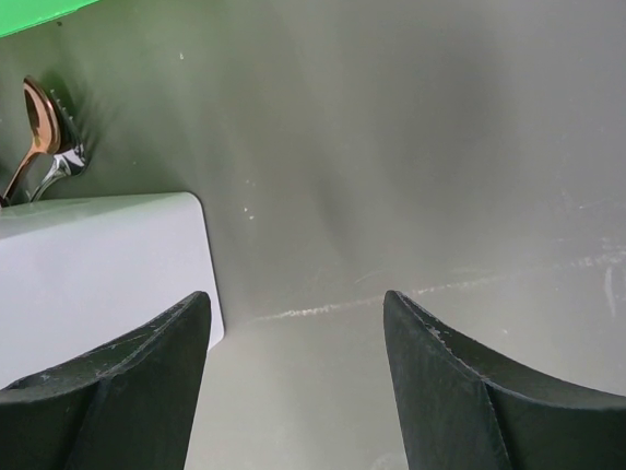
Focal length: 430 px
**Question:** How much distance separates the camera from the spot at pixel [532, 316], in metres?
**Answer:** Its depth is about 0.181 m.

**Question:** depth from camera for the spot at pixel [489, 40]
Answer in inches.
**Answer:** The depth is 6.3 in.

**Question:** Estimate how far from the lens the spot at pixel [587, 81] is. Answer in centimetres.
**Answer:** Roughly 15.2 cm.

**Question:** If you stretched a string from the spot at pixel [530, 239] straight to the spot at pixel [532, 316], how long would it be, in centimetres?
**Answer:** approx 3.4 cm

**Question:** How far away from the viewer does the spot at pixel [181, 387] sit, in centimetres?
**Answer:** About 11.1 cm.

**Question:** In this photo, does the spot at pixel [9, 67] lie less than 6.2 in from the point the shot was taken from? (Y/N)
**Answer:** N

